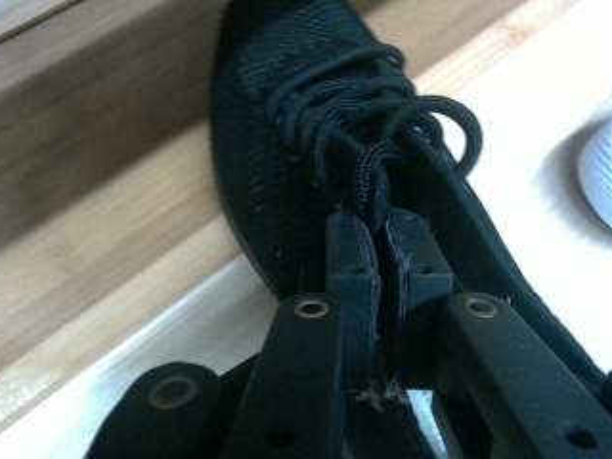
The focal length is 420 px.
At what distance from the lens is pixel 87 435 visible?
0.194 metres

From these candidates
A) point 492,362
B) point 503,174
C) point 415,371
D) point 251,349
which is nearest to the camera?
point 492,362

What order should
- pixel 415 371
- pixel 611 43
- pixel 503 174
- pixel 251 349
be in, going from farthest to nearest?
1. pixel 611 43
2. pixel 503 174
3. pixel 251 349
4. pixel 415 371

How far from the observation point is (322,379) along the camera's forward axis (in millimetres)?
58

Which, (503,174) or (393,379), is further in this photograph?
(503,174)

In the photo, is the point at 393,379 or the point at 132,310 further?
the point at 132,310

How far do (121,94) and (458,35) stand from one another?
8.29 inches

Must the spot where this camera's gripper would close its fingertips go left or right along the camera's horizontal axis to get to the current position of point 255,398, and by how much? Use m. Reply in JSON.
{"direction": "left", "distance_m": 0.024}

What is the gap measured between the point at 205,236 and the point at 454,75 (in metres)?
0.171

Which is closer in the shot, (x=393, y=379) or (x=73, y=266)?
(x=393, y=379)

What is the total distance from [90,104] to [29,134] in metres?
0.037

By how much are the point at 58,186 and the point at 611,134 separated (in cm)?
28.5

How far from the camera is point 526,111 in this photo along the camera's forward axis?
239mm

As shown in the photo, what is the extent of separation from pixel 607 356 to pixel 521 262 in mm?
58

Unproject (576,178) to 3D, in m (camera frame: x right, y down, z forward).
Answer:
(0.152, -0.028, 0.222)

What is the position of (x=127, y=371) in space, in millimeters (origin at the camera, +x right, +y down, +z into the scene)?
(-84, 68, 202)

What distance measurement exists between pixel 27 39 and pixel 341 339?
30.6 centimetres

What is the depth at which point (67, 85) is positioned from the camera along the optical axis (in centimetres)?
25.7

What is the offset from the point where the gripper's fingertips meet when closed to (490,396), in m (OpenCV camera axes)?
(0.009, 0.016, -0.057)

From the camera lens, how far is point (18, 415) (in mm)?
196

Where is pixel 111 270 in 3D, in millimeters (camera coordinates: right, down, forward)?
(-97, 21, 215)

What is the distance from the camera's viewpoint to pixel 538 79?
24.7 centimetres

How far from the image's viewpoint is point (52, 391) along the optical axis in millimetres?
199

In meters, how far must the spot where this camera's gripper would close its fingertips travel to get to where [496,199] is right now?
0.141

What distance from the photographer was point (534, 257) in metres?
0.208

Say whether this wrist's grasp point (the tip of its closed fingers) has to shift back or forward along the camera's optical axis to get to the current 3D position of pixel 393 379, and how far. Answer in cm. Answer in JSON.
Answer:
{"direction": "back", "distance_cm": 2.8}

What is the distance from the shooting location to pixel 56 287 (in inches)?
8.39
